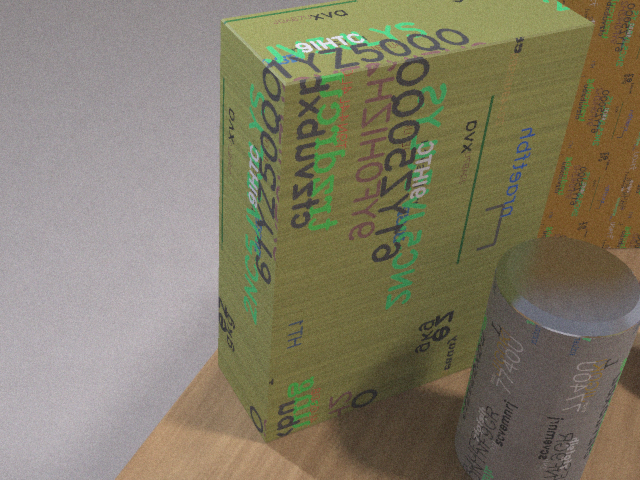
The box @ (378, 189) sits 0.409 meters from the camera.
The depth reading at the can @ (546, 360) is 0.398 meters.
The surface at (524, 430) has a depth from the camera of 0.426 meters.
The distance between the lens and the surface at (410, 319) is 0.477 meters.
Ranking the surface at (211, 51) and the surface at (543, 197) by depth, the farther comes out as the surface at (211, 51).
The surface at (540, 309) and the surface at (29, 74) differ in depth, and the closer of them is the surface at (540, 309).
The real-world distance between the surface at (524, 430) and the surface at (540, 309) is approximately 0.068 meters.
